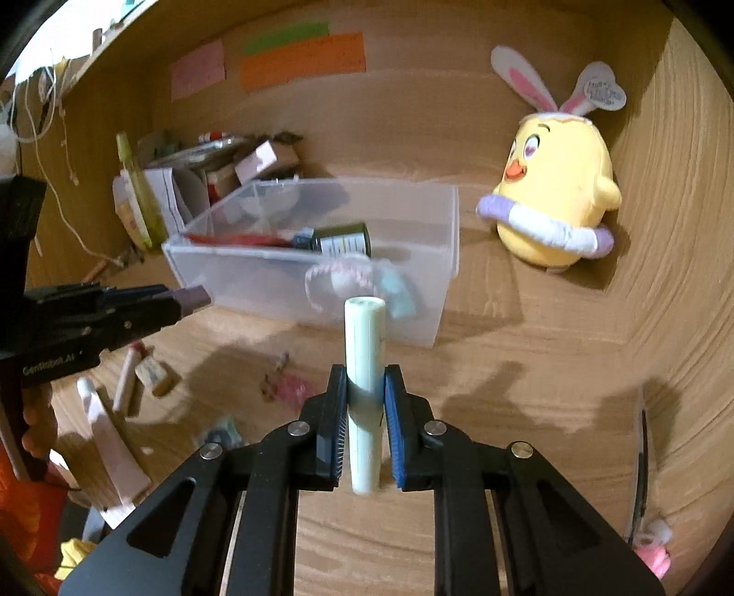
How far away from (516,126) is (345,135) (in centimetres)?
24.3

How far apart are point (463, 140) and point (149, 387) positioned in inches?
17.73

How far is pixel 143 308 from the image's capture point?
0.131 meters

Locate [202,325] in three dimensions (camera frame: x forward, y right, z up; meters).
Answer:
(0.246, -0.156, -0.020)

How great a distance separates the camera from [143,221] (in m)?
0.332

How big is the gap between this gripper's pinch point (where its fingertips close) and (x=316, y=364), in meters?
0.086

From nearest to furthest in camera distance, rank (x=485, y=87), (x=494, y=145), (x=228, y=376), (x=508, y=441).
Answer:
(x=508, y=441)
(x=228, y=376)
(x=485, y=87)
(x=494, y=145)

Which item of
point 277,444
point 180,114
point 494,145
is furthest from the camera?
point 180,114

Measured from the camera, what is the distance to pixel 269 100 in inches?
13.38

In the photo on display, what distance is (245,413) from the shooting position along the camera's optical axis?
0.580ft

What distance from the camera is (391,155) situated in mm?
366

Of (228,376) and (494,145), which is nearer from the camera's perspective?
(228,376)

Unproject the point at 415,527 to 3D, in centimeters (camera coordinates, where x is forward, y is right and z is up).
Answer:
(11.6, 2.9, -12.0)

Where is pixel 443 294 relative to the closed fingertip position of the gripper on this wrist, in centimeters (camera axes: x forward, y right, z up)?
(4.2, 5.0, 4.3)

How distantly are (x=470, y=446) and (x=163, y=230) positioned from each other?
0.496 meters

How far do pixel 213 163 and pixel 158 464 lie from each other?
37.3 cm

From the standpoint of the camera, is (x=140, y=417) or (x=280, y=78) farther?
(x=280, y=78)

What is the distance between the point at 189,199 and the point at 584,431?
506 millimetres

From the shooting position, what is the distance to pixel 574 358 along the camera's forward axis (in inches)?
7.28

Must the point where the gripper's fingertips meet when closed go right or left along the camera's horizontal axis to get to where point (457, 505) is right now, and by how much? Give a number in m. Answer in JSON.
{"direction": "right", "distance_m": 0.019}

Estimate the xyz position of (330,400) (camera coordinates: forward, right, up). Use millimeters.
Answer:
(90, -10, -32)

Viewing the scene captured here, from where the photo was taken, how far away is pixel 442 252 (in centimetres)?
30.6

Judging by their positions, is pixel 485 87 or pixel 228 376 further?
pixel 485 87

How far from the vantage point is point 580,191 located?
18.3 centimetres

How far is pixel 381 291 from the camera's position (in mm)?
184

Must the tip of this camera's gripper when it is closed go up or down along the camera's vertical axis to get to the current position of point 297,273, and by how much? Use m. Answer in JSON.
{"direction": "up", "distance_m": 0.058}

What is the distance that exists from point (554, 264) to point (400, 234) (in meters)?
0.178
